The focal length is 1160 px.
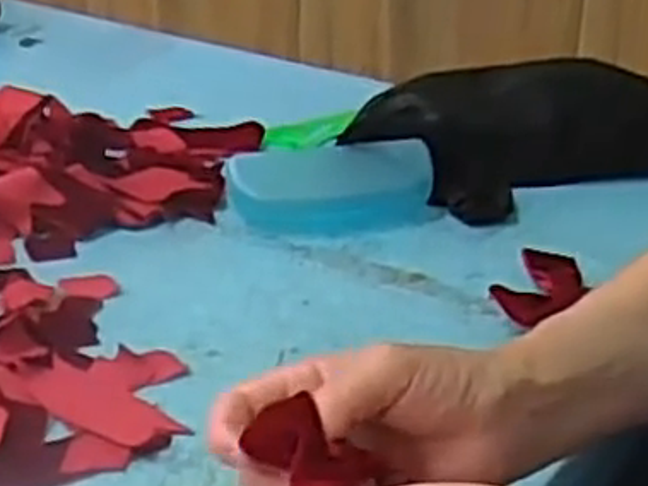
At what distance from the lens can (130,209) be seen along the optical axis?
2.769 ft

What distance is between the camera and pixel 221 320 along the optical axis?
0.736m

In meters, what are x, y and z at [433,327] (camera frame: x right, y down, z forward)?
(0.069, 0.054, 0.732)

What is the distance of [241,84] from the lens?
110.7cm

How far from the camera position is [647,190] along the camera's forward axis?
85.3 centimetres

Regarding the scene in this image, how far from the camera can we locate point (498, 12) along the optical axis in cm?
212.4

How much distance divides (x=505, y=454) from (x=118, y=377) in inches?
10.39

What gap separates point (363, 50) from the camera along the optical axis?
229.0 cm

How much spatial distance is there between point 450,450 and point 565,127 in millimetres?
479

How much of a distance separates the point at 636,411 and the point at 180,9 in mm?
2098

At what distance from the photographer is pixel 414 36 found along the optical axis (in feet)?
7.354

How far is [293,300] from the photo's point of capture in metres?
0.760

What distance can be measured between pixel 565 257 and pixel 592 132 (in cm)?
16.5

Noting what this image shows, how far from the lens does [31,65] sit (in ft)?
3.909

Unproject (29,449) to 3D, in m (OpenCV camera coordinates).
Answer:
(-0.158, 0.111, 0.612)

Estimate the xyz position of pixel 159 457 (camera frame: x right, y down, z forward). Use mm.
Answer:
(-88, 114, 610)
